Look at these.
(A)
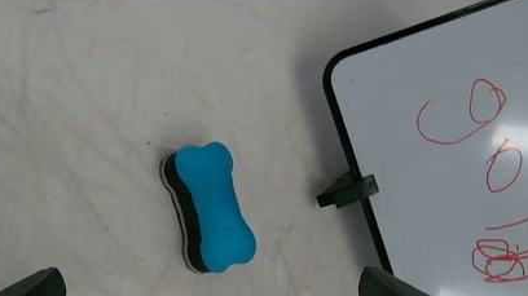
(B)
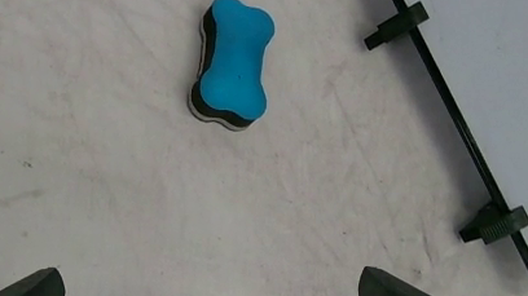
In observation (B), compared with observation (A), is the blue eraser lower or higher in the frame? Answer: higher
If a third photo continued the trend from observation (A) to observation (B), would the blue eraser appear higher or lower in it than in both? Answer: higher
